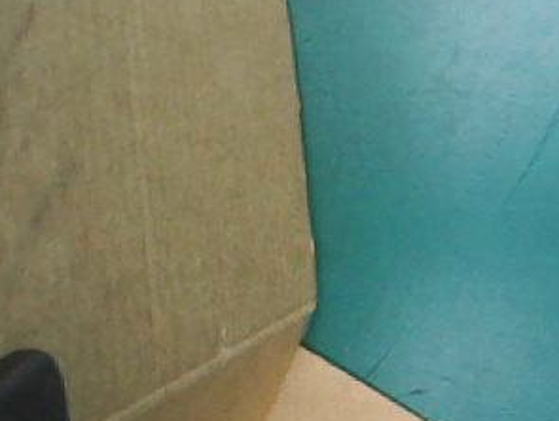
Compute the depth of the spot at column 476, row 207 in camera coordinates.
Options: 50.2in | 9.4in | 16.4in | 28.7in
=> 9.4in
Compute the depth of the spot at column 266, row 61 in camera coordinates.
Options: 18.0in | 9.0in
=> 9.0in
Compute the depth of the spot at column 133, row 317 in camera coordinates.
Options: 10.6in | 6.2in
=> 6.2in
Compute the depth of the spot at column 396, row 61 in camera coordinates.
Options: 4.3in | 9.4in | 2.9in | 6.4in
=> 9.4in
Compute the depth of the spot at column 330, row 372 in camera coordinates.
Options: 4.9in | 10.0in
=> 10.0in
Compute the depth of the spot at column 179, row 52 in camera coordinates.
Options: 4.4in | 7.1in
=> 7.1in
